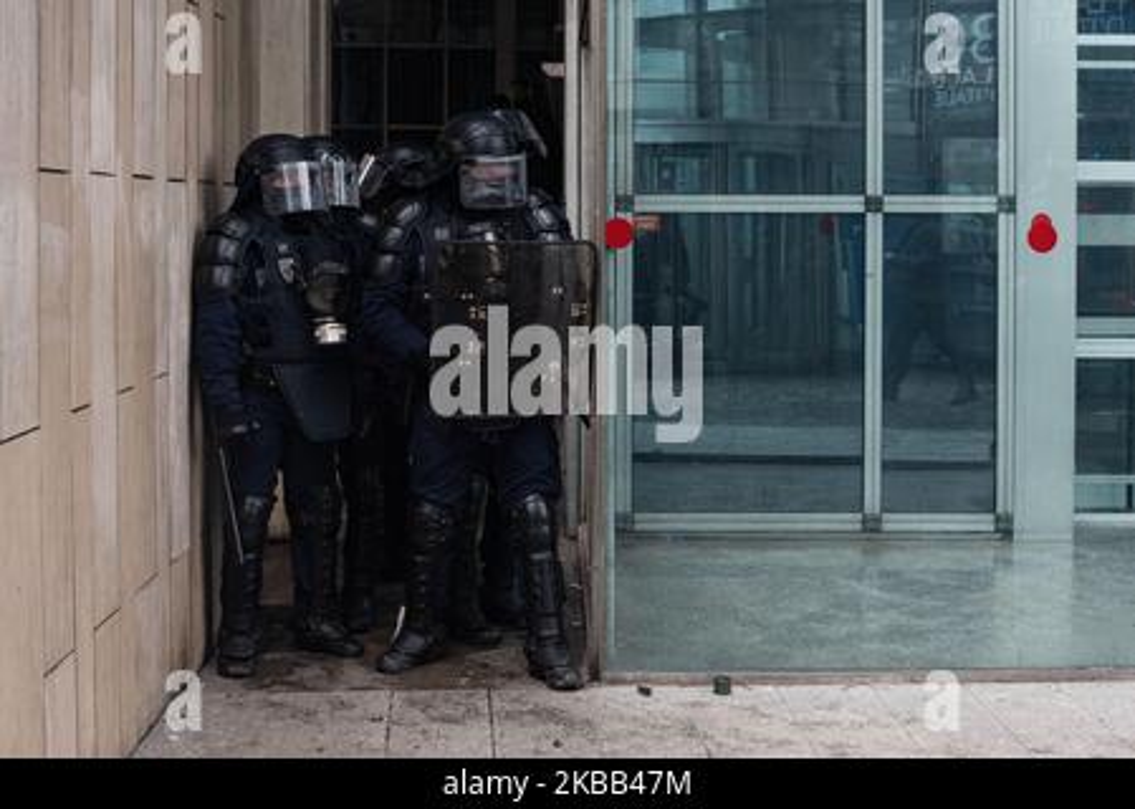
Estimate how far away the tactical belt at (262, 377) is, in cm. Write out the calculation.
Edge pixels: (242, 376), (276, 376)
Real size ≈ 11.2 cm
Size in the image = 276 − 242 = 34 px
Focal length ≈ 3640 px
Depth = focal length × real size ÷ size in the image = 3640 × 11.2 ÷ 34 = 1199.1 cm
